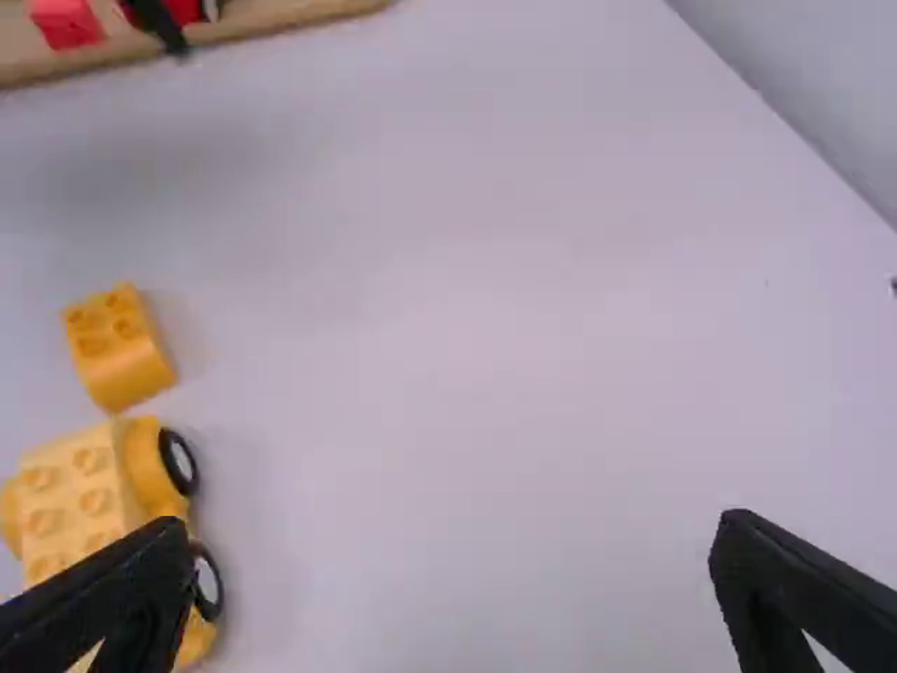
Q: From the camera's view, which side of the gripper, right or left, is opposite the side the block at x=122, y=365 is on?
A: Right
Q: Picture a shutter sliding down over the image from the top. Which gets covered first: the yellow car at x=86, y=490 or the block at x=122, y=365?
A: The block
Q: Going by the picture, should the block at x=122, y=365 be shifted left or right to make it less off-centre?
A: Right
